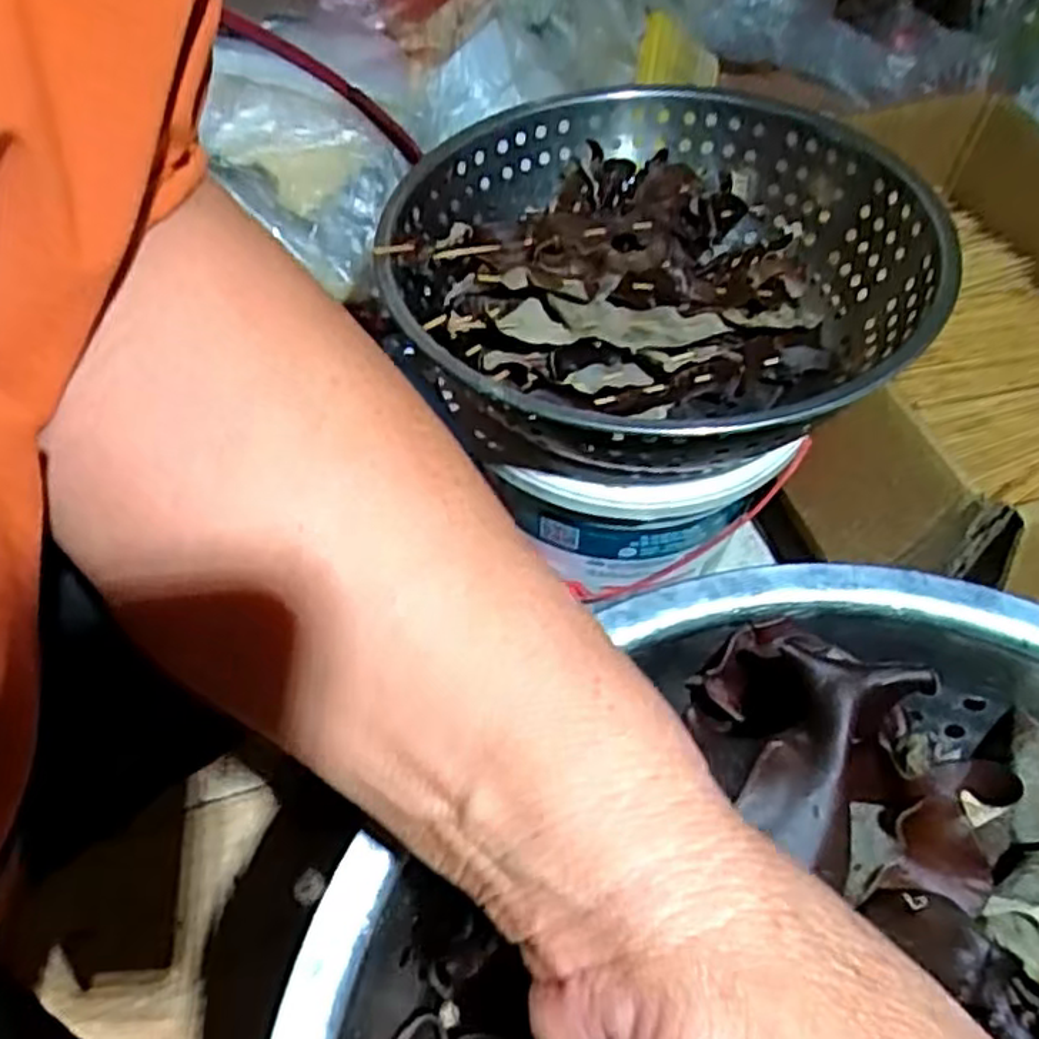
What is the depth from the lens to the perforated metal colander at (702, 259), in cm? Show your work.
Edge pixels: (376, 281), (960, 281)
Real span across the view ~ 36.2 cm
Span in pixels = 960 - 376 = 584 px
Focal length ~ 890 px
Distance = focal length * real span / span in pixels = 890 * 36.2 / 584 = 55.2 cm
